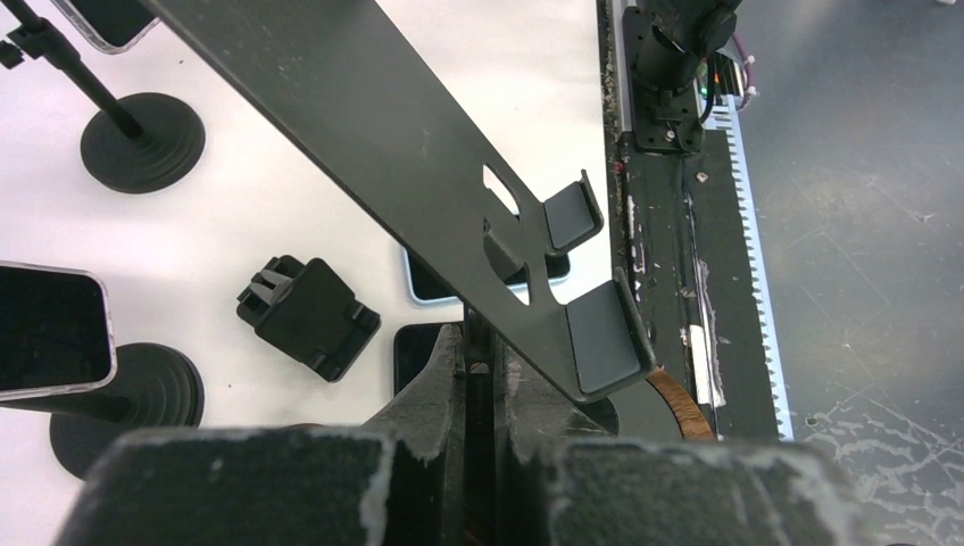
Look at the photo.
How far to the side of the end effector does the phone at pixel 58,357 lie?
left 244 mm
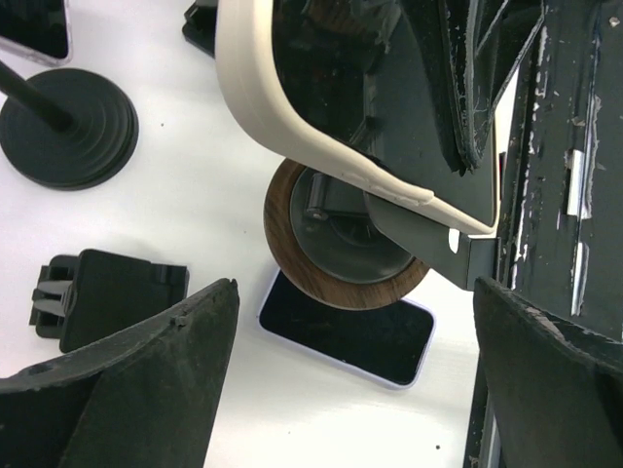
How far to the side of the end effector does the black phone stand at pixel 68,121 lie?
left 249 mm
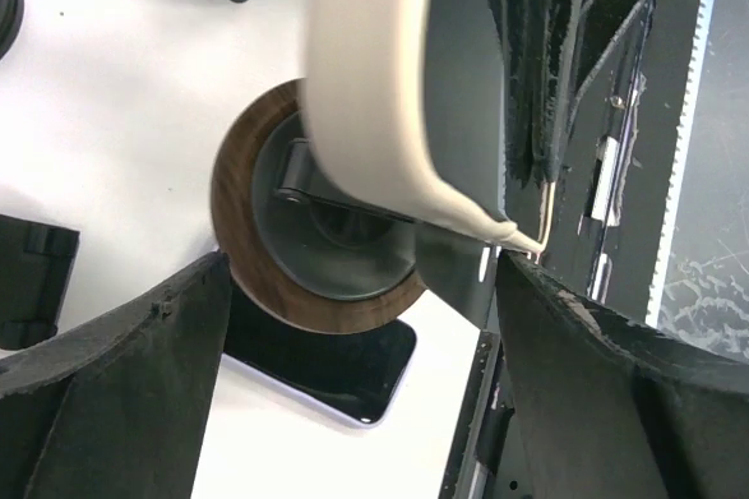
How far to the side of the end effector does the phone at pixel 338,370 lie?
left 17 mm
